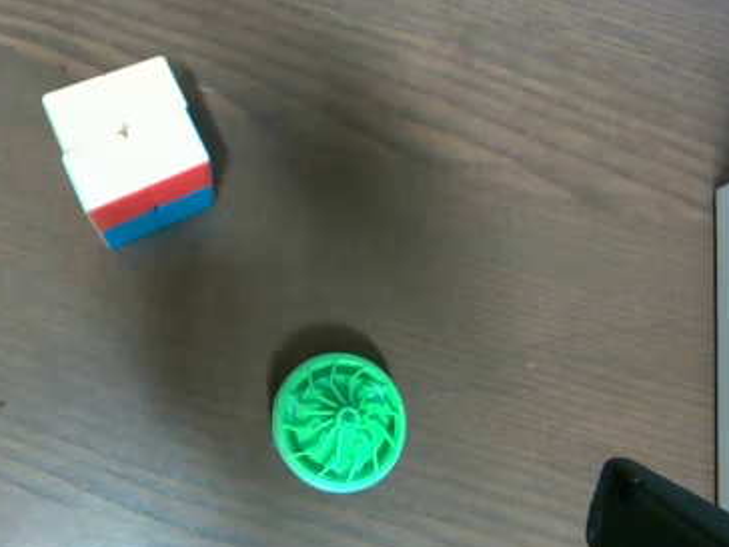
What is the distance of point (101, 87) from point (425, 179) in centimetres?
15.1

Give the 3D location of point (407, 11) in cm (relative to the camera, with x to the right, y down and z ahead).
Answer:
(2.1, -13.3, 33.2)

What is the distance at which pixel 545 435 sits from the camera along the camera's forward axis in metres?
0.29

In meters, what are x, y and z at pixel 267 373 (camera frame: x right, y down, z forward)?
(-0.041, 0.042, 0.271)

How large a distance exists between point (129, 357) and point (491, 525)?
0.540ft

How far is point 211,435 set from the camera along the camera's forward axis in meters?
0.26

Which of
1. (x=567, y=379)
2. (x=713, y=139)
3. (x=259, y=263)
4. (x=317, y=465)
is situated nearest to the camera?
(x=317, y=465)

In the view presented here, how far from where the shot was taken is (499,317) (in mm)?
302

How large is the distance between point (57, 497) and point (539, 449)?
200 mm

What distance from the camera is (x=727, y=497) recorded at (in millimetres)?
298

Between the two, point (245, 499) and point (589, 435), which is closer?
point (245, 499)

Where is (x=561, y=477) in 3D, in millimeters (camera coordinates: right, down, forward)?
(82, 87, 291)

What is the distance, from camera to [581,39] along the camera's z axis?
352 mm

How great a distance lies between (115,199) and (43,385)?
8.6 centimetres

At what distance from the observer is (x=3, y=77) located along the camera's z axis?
0.28 metres

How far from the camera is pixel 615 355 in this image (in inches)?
12.24

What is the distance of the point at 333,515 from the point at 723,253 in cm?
21.8

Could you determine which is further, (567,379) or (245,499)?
(567,379)

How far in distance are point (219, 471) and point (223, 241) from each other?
3.81 inches

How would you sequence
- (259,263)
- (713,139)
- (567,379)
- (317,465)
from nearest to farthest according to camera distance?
(317,465) → (259,263) → (567,379) → (713,139)

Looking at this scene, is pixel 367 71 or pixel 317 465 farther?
pixel 367 71

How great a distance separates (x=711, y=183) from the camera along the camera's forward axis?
347 mm

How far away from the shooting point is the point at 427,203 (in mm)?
308
